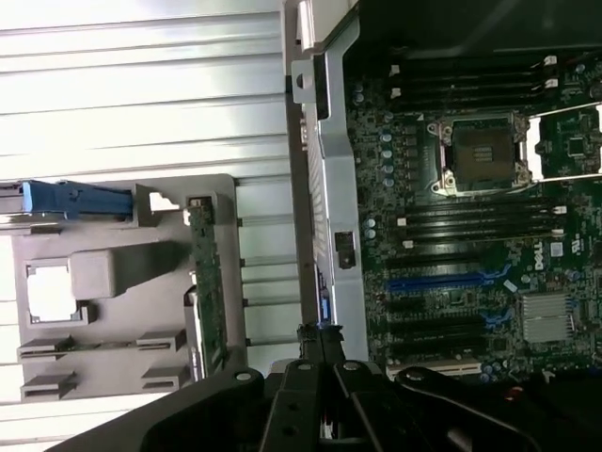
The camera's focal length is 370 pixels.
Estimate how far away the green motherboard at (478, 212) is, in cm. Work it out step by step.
True span ≈ 30.1 cm
Endpoints: (473, 60), (484, 381)
Apparent span = sqrt((484 - 473)^2 + (381 - 60)^2) = 321 px
Distance from the camera = focal length * true span / apparent span = 370 * 30.1 / 321 = 34.7 cm
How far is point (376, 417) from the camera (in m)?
0.080
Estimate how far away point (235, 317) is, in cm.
36.2
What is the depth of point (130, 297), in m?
0.357
